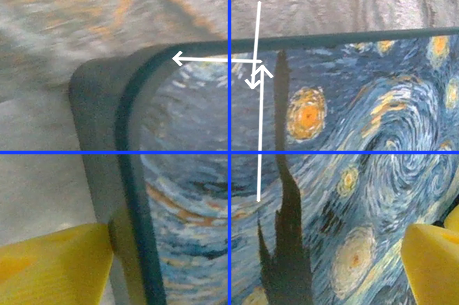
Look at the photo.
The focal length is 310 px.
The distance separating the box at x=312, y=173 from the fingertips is 0.03 m.
